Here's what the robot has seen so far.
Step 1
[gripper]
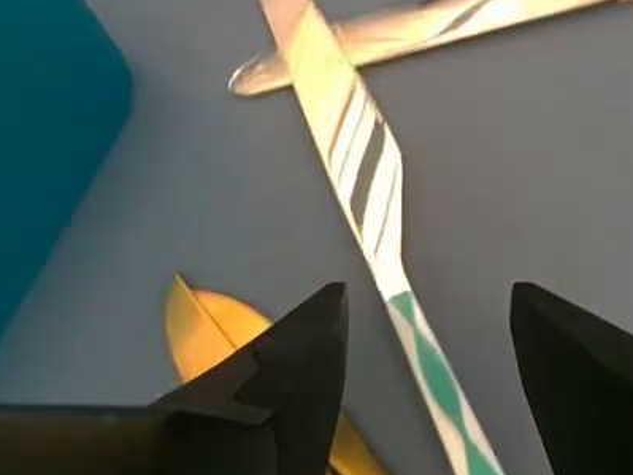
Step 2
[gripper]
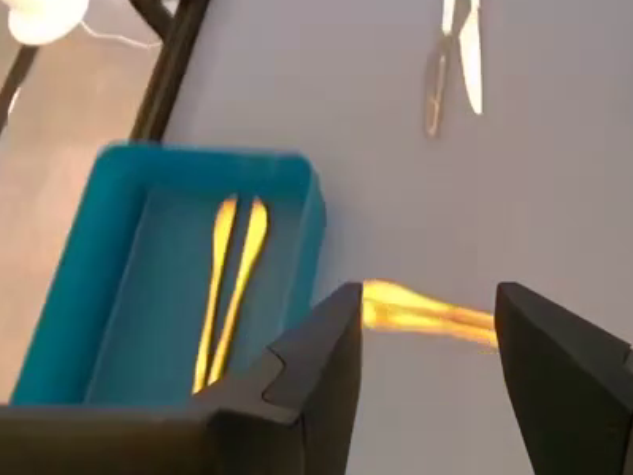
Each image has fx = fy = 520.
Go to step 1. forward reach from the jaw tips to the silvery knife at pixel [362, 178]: 3.2 cm
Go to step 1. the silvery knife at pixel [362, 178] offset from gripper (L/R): left 1.5 cm
